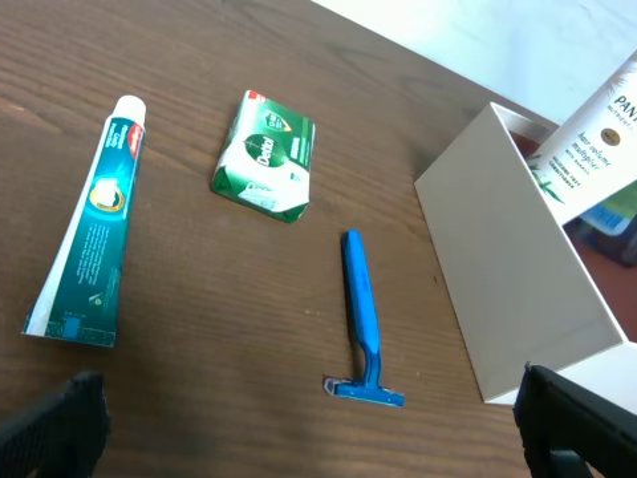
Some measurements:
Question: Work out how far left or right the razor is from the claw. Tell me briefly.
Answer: Roughly 3.0cm right for the razor.

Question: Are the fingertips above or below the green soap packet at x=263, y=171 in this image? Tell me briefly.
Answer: In the image, the fingertips are below the green soap packet at x=263, y=171.

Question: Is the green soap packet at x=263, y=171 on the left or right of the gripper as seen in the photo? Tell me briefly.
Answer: That's left.

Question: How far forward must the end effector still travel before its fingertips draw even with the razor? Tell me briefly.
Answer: About 9.1cm.

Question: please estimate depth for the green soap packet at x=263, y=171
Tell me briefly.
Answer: Roughly 25.5cm.

